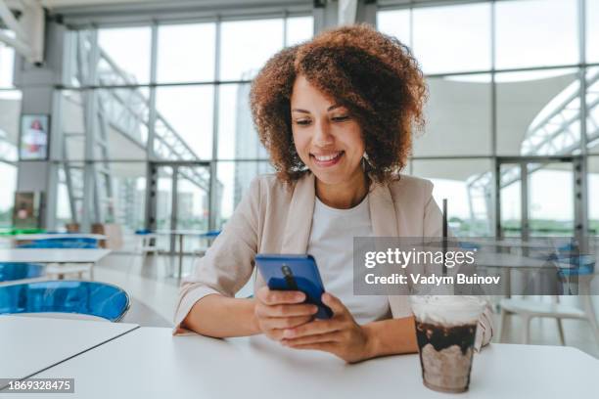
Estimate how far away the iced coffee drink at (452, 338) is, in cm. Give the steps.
Edge pixels: (448, 295), (448, 393)
Actual span ≈ 14.4 cm
Span in the image = 393 − 295 = 98 px
Focal length ≈ 420 px
Distance from the camera = focal length × actual span / span in the image = 420 × 14.4 / 98 = 61.7 cm
